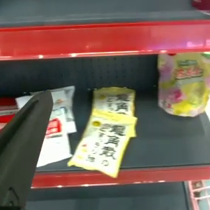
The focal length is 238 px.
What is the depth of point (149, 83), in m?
0.78
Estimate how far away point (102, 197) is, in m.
0.95
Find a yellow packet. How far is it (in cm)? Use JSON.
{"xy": [109, 132], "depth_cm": 65.5}
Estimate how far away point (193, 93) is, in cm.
67.4
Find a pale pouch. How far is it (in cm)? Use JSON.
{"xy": [188, 81], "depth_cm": 66.0}
